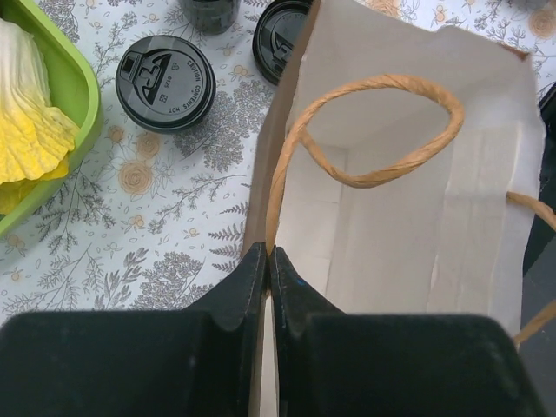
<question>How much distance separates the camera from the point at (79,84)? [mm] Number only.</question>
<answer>389</answer>
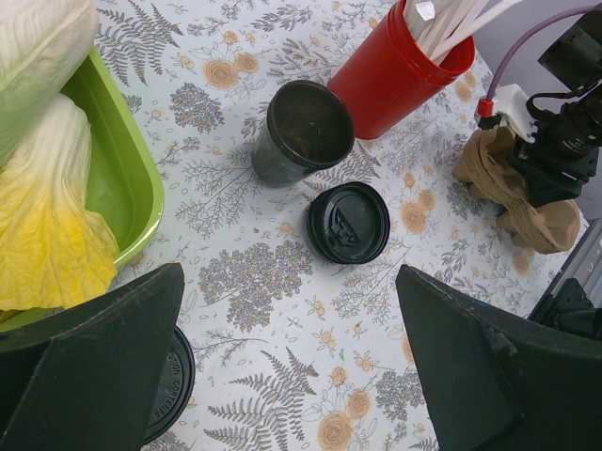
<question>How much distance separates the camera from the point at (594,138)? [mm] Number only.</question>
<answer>405</answer>
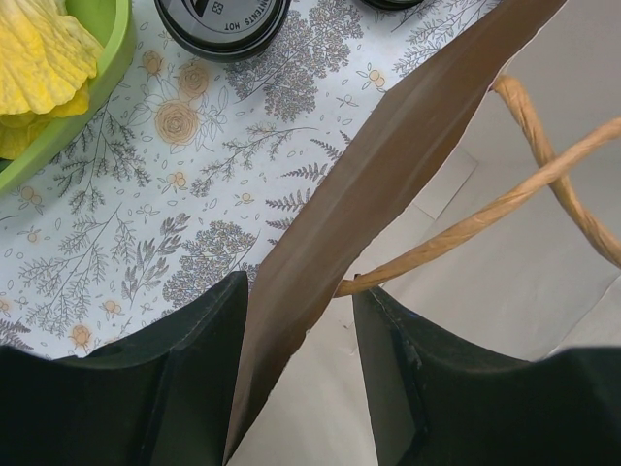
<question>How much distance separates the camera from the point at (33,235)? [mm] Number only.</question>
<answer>364</answer>
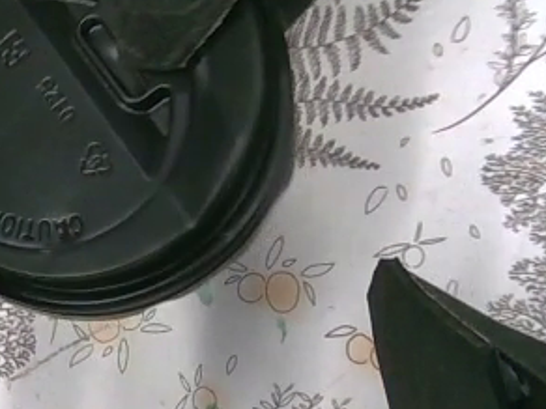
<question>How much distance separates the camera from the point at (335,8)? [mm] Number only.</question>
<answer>245</answer>
